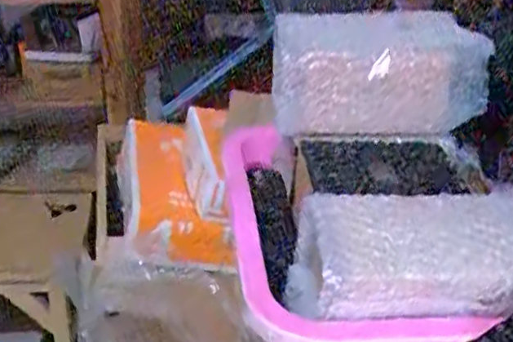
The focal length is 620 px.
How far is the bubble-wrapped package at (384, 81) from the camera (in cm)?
56.0
